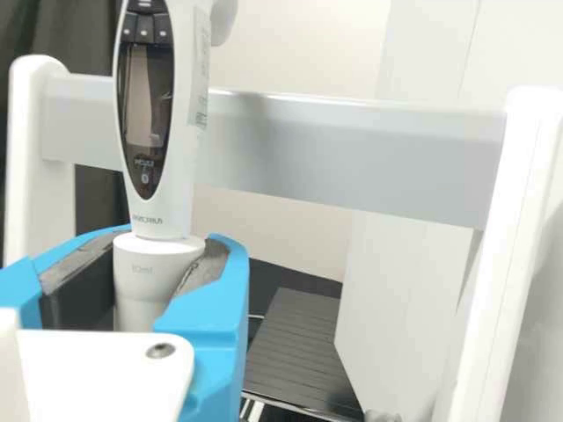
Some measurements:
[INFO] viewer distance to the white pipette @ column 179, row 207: 114 millimetres
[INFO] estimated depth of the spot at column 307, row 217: 1053 millimetres
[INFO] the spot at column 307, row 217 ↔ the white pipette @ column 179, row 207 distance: 945 millimetres
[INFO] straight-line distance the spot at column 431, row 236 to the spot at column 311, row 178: 158 millimetres
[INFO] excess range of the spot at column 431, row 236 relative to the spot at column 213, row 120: 104 millimetres
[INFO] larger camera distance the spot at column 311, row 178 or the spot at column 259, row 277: the spot at column 259, row 277
